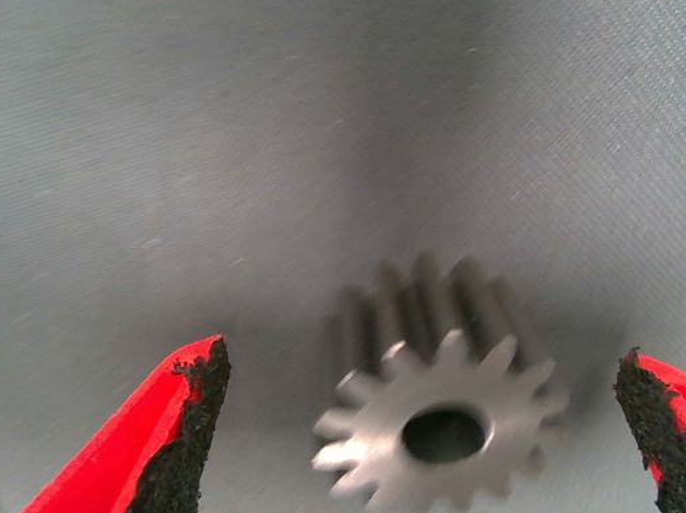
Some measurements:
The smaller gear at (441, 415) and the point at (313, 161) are 5 cm apart.
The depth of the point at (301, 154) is 9 cm.
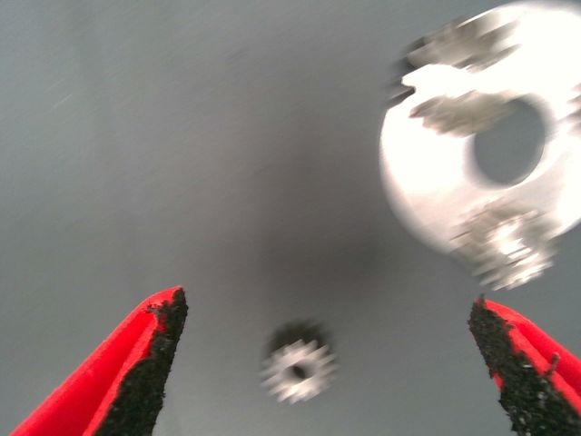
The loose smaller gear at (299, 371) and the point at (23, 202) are 20 cm apart.
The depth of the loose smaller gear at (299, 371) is 25 cm.
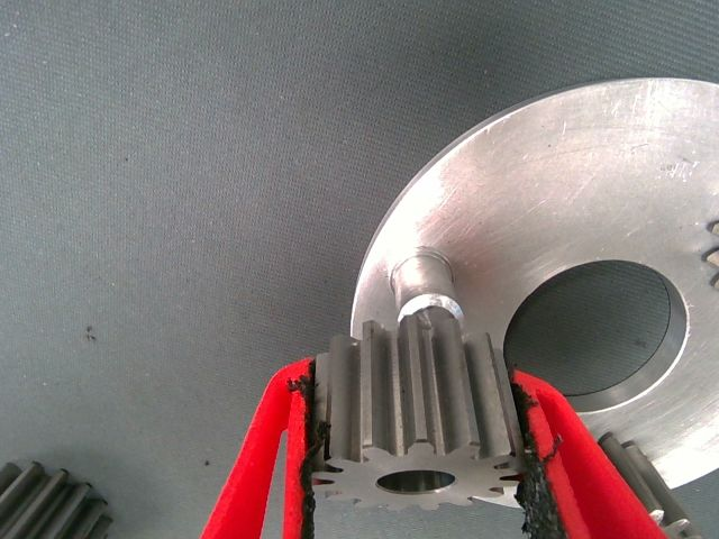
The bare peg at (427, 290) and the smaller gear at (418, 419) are 4 cm apart.
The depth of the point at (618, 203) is 11 cm.
